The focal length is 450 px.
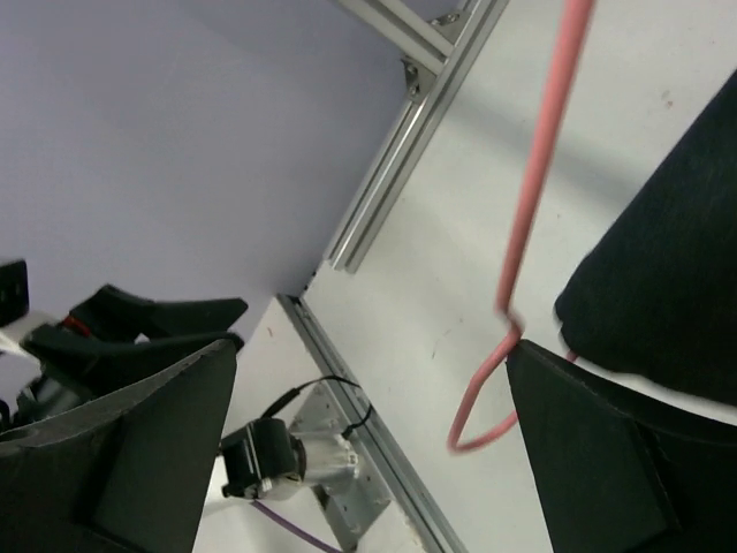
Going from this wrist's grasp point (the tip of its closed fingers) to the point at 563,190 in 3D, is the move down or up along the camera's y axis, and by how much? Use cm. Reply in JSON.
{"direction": "up", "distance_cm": 11.4}

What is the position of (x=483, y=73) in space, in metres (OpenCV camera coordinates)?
(0.136, -0.258, 0.563)

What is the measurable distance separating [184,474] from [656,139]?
18.11 inches

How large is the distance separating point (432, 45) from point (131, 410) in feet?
1.81

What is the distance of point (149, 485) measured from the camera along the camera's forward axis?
9.2 cm

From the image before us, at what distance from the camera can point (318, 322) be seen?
2.318ft

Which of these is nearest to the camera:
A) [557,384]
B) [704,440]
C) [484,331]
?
[704,440]

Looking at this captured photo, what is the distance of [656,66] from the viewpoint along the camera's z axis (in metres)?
0.42

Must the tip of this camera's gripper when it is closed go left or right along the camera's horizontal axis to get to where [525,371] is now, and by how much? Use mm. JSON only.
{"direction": "right", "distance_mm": 46}

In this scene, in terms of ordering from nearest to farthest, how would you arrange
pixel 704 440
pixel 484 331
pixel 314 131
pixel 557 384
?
pixel 704 440
pixel 557 384
pixel 484 331
pixel 314 131

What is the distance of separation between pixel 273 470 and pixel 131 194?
37.9 centimetres

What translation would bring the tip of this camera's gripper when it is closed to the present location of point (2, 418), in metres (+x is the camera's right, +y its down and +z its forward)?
(-0.234, 0.065, 0.136)

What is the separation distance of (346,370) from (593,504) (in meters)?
0.56

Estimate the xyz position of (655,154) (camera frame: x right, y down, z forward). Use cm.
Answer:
(25.5, -11.3, 40.6)

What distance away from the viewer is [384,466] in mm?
550

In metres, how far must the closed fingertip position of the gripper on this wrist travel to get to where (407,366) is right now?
0.42

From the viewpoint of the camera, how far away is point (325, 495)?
61.2 cm

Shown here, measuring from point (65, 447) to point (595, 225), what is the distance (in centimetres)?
45.3

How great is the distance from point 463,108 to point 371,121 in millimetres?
155

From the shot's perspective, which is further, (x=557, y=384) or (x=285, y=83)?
(x=285, y=83)

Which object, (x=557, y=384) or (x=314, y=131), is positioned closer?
(x=557, y=384)

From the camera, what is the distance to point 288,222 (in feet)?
2.32

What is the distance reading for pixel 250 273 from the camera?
728 mm

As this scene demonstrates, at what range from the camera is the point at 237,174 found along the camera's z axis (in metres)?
0.62

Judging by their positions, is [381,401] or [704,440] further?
[381,401]

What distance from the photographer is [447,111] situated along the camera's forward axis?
1.946 ft

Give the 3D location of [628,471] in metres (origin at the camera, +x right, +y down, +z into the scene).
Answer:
(0.045, 0.034, 0.079)
